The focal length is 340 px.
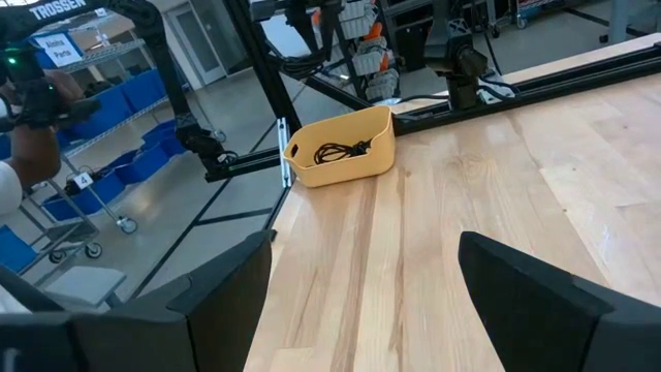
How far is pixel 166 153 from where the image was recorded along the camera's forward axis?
10.437 feet

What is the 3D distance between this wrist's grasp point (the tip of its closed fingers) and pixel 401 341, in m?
0.25

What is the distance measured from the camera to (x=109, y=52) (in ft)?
9.47

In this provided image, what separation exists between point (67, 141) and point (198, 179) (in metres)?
1.06

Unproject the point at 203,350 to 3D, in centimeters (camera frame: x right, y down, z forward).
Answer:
(-2.5, 3.1, 6.4)

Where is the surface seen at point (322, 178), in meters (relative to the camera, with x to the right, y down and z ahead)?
(-0.016, -0.017, 0.599)

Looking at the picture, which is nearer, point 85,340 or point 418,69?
point 85,340

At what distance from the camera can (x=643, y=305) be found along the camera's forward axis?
61 mm

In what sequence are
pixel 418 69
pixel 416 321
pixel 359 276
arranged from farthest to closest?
pixel 418 69, pixel 359 276, pixel 416 321

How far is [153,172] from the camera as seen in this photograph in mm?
3040

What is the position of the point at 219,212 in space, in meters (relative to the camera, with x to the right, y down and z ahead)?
(-0.840, 0.182, 2.498)

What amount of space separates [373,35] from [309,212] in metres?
2.52

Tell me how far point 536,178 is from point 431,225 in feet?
0.50

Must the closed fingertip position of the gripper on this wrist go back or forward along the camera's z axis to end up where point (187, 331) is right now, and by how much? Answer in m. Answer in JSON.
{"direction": "back", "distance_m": 0.051}

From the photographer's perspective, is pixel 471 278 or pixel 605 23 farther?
pixel 605 23

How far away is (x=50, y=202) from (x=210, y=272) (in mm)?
3342

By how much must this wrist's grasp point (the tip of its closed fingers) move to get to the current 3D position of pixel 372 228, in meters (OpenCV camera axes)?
(0.046, 0.039, 0.359)

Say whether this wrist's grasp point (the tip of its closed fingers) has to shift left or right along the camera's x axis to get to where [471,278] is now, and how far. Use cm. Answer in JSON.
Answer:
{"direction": "right", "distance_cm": 3.1}

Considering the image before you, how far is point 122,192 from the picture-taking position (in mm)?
2863

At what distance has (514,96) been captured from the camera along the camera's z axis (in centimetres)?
59.7

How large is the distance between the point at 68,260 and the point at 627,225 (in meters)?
3.40

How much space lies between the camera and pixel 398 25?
3.44m

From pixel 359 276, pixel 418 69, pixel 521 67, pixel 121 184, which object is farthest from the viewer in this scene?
pixel 418 69

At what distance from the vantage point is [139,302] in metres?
0.06

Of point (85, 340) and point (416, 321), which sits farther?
point (416, 321)

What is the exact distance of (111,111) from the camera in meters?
2.76
